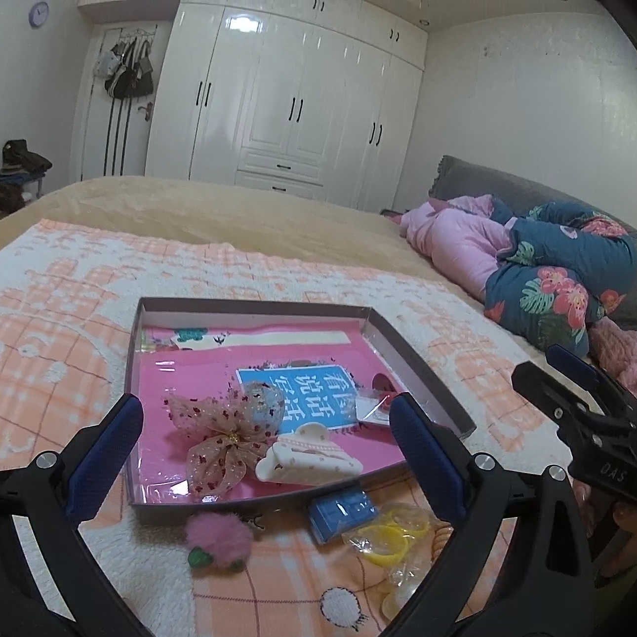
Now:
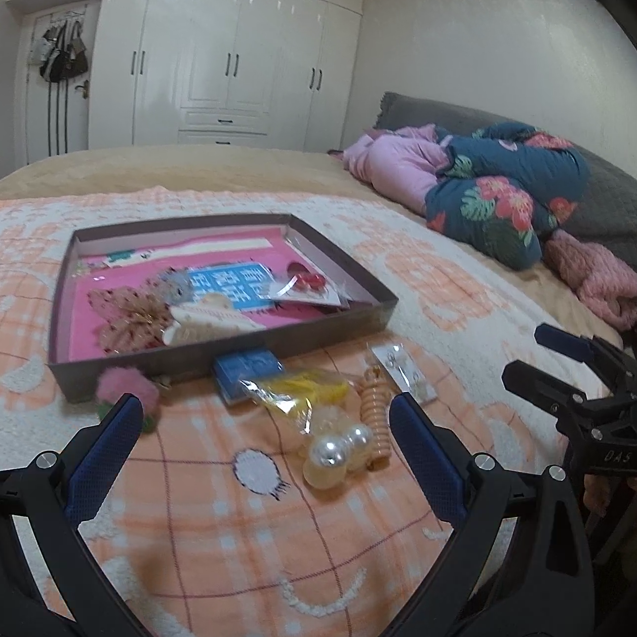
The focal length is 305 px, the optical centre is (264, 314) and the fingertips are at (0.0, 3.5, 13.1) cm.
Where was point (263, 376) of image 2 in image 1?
[360, 523]
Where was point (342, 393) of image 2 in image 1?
[424, 535]
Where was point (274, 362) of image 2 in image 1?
[368, 504]
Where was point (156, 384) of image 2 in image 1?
[250, 526]
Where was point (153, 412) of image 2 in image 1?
[246, 555]
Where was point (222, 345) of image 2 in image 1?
[322, 490]
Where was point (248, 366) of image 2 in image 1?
[346, 512]
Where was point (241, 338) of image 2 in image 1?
[342, 484]
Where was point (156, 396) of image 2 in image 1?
[252, 540]
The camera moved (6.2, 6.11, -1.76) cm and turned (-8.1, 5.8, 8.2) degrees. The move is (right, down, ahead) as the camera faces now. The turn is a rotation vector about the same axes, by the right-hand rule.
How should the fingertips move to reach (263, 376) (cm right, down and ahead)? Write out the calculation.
Match in image 1: (360, 523)
Lens distortion: too large to triangulate
Estimated depth ≈ 19.6 cm
Right of the camera = (x - centre x) · depth / focal length = (263 - 264) · 19.6 / 305 = -0.1 cm
Down from the camera = (y - centre y) · depth / focal length = (376 - 314) · 19.6 / 305 = 4.0 cm
Offset = (right, down, depth) - fingertips = (-0.1, 4.0, 19.6) - (0.0, 3.5, 13.1) = (-0.1, 0.5, 6.5) cm
Between the fingers? no
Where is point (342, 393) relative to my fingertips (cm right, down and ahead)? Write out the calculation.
Match in image 1: (424, 535)
Lens distortion: too large to triangulate
Estimated depth ≈ 19.1 cm
Right of the camera ≈ 5.1 cm
Down from the camera ≈ 5.2 cm
Offset = (right, down, depth) - fingertips = (5.1, 5.2, 19.1) - (0.0, 3.5, 13.1) = (5.1, 1.7, 6.0) cm
Between the fingers? no
